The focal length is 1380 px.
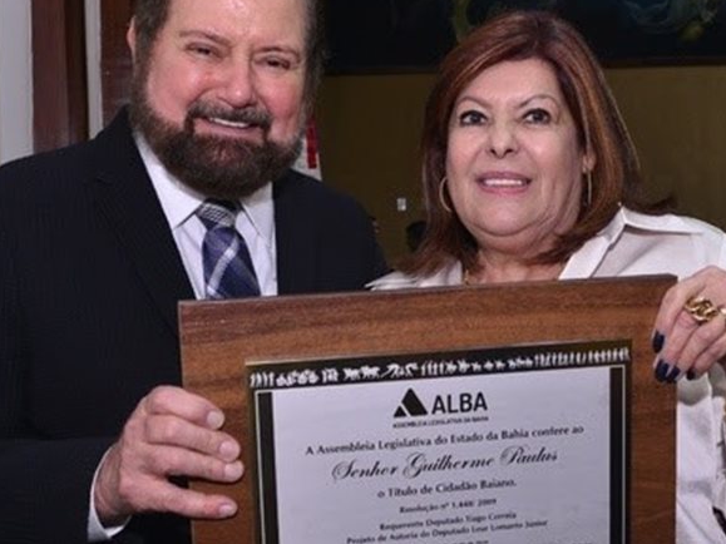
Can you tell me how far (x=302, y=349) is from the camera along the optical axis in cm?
147

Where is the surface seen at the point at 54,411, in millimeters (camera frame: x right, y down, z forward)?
(-402, 182, 1793)

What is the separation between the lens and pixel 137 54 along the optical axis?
198cm

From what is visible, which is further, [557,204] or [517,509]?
[557,204]

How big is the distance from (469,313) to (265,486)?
0.29m

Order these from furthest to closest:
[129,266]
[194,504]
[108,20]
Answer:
[108,20], [129,266], [194,504]

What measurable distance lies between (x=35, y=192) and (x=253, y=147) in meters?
0.30

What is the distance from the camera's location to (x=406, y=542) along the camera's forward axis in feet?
5.09

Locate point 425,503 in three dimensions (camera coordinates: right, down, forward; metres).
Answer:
(0.07, 0.26, 1.55)

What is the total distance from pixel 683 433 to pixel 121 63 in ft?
7.15

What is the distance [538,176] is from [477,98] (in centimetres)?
14

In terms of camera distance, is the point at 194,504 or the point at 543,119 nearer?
the point at 194,504

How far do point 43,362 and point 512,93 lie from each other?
75 centimetres

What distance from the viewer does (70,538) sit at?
1592 mm

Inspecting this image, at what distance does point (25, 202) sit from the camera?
6.02 feet

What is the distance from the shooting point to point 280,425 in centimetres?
148

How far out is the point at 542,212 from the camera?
77.6 inches

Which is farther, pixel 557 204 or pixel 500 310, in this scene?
pixel 557 204

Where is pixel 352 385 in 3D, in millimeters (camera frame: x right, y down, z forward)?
(-11, 123, 1488)

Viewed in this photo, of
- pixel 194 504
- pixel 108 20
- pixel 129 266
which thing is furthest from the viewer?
pixel 108 20

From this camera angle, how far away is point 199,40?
188 centimetres

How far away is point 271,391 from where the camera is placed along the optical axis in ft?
4.81

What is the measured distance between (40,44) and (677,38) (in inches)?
594
